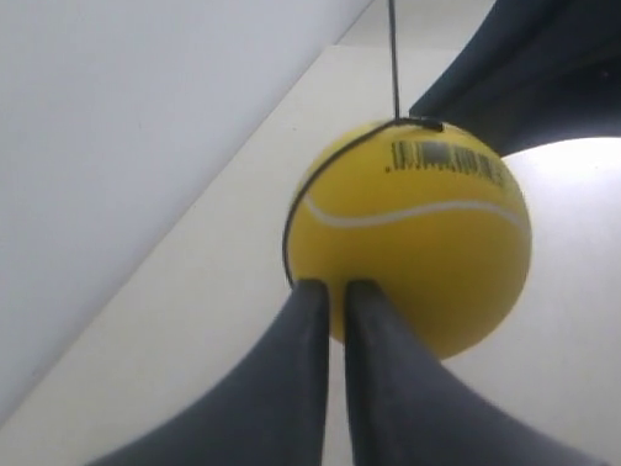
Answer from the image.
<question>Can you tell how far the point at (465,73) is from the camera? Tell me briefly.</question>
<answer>Roughly 15.0 centimetres from the viewpoint.</answer>
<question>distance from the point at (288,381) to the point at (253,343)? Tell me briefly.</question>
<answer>31.6 centimetres</answer>
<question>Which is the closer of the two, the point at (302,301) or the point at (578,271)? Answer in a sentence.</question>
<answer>It's the point at (302,301).</answer>
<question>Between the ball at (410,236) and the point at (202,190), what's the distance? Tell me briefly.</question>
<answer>About 44.4 centimetres, straight-line.</answer>
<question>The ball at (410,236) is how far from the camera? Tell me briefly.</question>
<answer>About 11.9 centimetres from the camera.</answer>
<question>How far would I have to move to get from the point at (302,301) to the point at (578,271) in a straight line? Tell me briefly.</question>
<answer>Around 33.9 centimetres, point to point.</answer>
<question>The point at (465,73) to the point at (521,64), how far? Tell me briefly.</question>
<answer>Straight line: 1.4 centimetres.</answer>
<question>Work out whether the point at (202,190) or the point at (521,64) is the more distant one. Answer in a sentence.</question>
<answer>I'd go with the point at (202,190).</answer>
